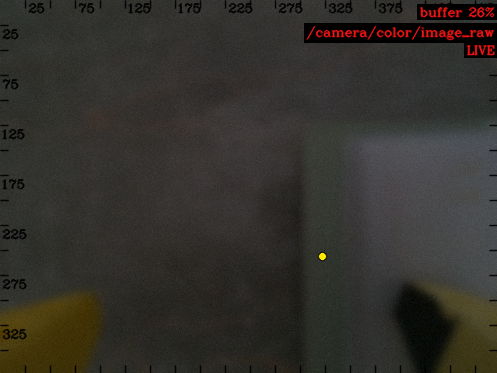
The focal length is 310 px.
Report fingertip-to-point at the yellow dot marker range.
3.0 cm

